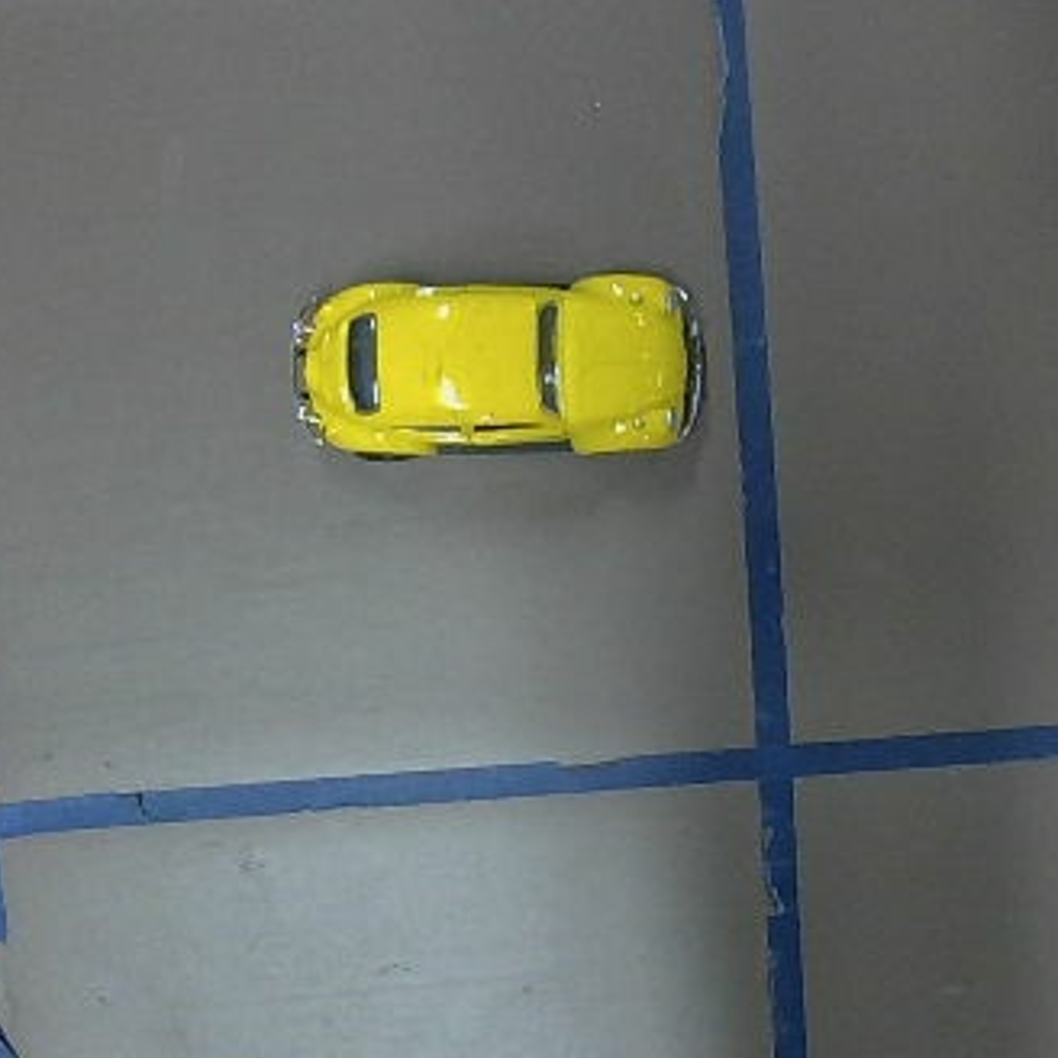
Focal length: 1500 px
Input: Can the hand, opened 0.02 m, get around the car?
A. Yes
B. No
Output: B.
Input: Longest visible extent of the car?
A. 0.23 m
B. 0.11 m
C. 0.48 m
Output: B.
